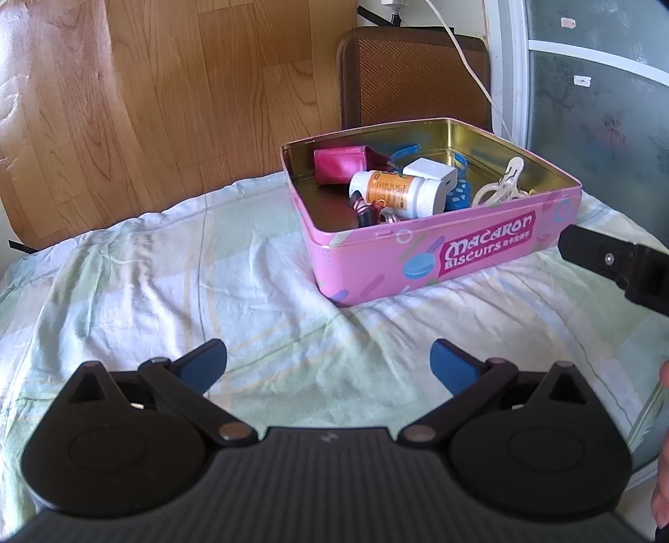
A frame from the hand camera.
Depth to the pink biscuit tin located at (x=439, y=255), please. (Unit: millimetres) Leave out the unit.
243
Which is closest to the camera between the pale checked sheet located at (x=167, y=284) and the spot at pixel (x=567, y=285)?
spot at pixel (x=567, y=285)
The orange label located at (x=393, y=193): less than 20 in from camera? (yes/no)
Yes.
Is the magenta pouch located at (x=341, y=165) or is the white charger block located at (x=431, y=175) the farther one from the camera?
magenta pouch
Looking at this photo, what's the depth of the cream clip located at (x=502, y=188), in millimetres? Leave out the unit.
324
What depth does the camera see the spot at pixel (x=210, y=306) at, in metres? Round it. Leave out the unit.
0.28
